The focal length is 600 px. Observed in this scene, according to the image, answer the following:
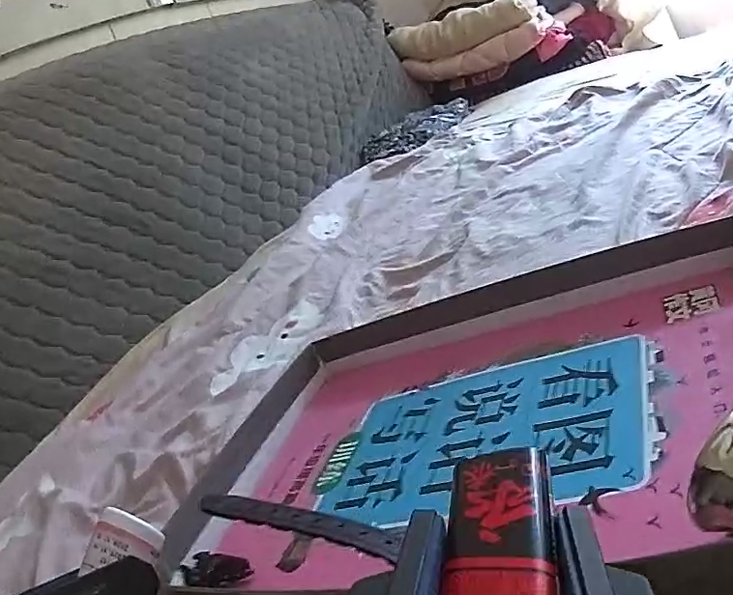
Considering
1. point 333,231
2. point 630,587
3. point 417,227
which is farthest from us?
point 333,231

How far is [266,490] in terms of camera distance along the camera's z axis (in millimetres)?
332

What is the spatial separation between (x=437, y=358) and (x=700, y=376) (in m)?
0.176

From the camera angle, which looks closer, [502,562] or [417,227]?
[502,562]

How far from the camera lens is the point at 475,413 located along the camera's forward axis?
0.960 ft

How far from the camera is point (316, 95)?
1529 millimetres

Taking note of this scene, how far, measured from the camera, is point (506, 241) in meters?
0.522

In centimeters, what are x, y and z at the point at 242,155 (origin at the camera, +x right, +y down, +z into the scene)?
(-28.0, -31.2, 126.4)

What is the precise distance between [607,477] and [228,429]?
308 millimetres

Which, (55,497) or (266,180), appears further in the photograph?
(266,180)

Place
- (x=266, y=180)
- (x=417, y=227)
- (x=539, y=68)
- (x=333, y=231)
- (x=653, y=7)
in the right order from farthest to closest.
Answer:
(x=653, y=7) > (x=539, y=68) > (x=266, y=180) > (x=333, y=231) > (x=417, y=227)

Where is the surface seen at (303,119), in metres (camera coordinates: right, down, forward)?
(-0.172, -0.446, 1.448)

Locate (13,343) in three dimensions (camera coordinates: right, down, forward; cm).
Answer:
(-53.5, 4.7, 77.4)

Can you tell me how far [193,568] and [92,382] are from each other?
0.674 metres

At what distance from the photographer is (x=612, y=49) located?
209.5 cm

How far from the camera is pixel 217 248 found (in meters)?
1.134

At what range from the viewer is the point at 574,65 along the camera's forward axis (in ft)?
5.909

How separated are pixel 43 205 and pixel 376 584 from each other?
98.4 cm

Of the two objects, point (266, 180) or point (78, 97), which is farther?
point (266, 180)

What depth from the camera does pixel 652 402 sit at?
229 mm

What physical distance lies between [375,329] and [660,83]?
2.092ft

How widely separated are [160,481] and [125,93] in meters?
0.914

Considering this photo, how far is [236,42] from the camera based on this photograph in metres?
1.386
